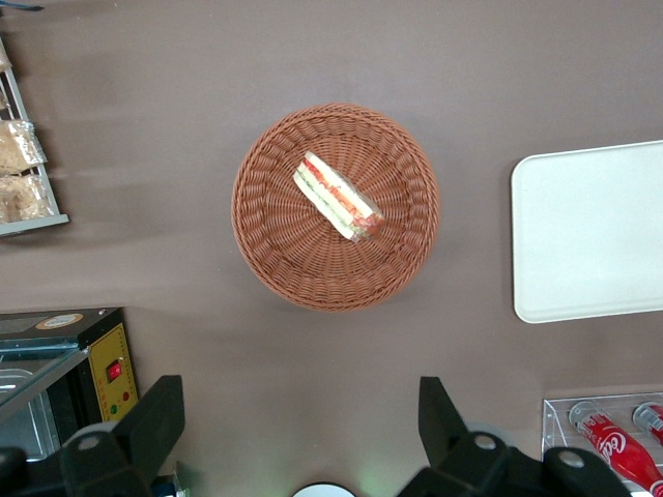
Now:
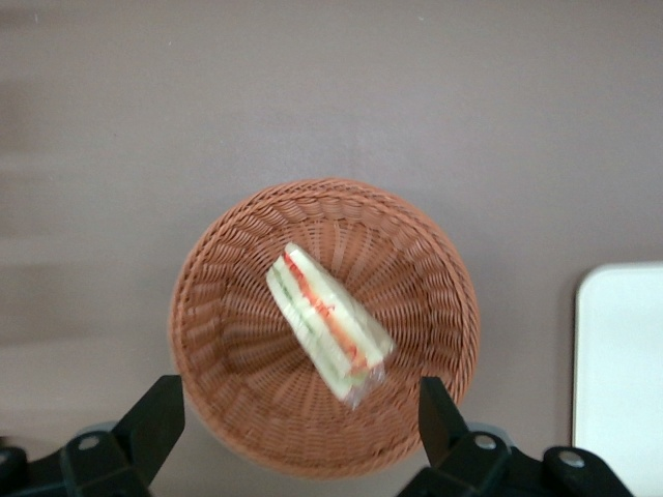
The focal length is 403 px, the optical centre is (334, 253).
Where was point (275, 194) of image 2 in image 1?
[295, 117]
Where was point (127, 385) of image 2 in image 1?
[202, 265]
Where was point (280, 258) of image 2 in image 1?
[301, 164]
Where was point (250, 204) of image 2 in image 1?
[279, 125]
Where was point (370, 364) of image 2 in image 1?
[365, 217]
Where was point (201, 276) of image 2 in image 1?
[250, 179]
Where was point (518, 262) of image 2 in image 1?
[468, 157]
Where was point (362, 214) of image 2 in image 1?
[355, 128]
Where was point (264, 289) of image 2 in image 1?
[292, 187]
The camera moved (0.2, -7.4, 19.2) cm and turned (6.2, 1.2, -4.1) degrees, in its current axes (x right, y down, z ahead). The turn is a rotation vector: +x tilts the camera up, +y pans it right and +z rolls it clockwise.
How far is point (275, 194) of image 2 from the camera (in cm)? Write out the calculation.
In image 1: (295, 117)
Lens distortion: small
With the camera's turn undone = (295, 117) rotated by (-6.2, -1.2, 4.1) degrees = (296, 161)
Parallax in y = 161 − 194 = -33 px
Pixels from centre = 161 − 253 = -92 px
Depth = (focal length × move down − pixels from centre × move ahead) ÷ parallax = (403 × (-7.4) − (-92) × 19.2) ÷ (-33) = (-2982.2 − (-1766.4)) ÷ (-33) = -1215.8 ÷ (-33) = 36.8 cm
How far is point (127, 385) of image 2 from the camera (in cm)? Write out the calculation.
In image 1: (202, 265)
Lens distortion: small
With the camera's turn undone = (202, 265) rotated by (-6.2, -1.2, 4.1) degrees = (189, 299)
Parallax in y = 299 − 385 = -86 px
Pixels from centre = 299 − 253 = 46 px
Depth = (focal length × move down − pixels from centre × move ahead) ÷ parallax = (403 × (-7.4) − 46 × 19.2) ÷ (-86) = (-2982.2 − 883.2) ÷ (-86) = -3865.4 ÷ (-86) = 44.9 cm
